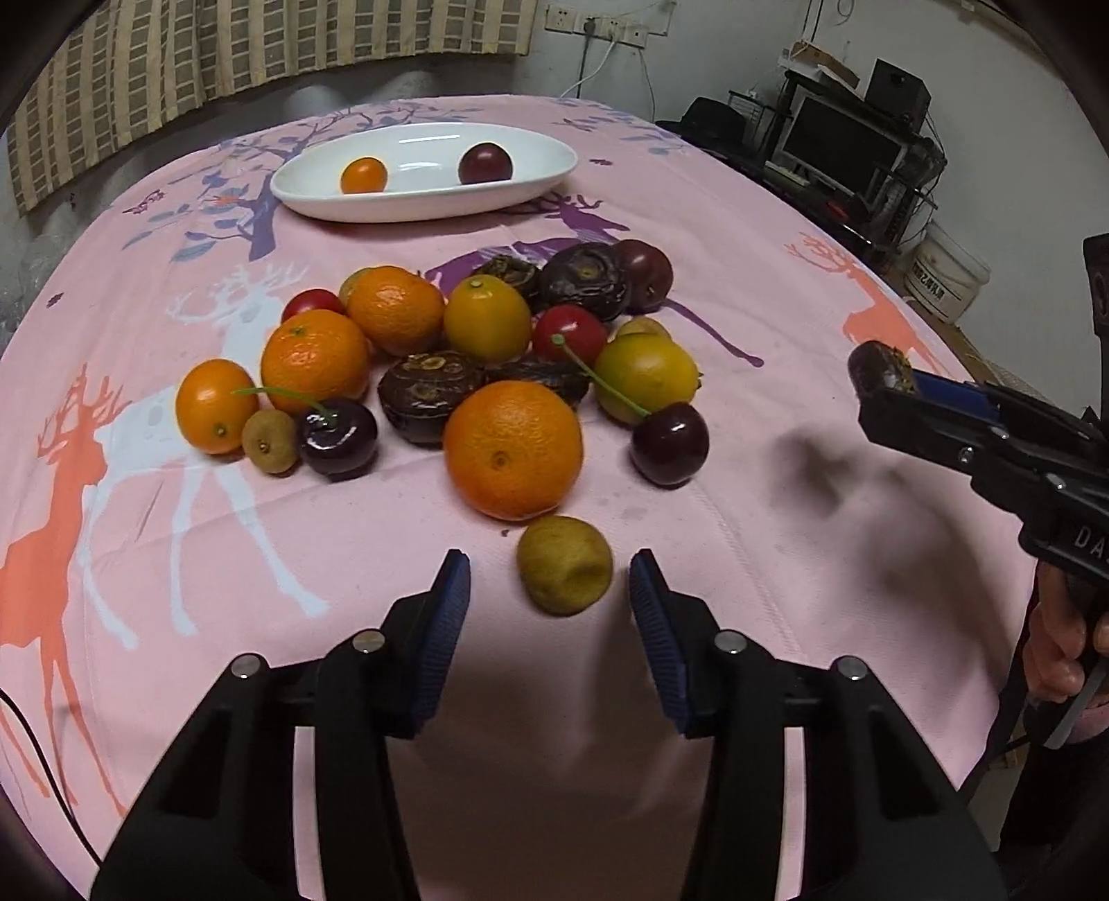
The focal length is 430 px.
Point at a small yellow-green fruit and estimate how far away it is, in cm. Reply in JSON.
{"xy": [565, 565], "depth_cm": 11.2}
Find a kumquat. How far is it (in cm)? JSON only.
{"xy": [362, 175], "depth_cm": 23.1}
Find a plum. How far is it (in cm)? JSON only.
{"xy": [484, 162], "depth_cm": 25.4}
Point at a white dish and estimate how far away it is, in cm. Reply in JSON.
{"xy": [423, 170], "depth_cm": 31.3}
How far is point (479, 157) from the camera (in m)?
0.25
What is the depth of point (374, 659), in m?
0.07
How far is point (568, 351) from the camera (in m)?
0.16
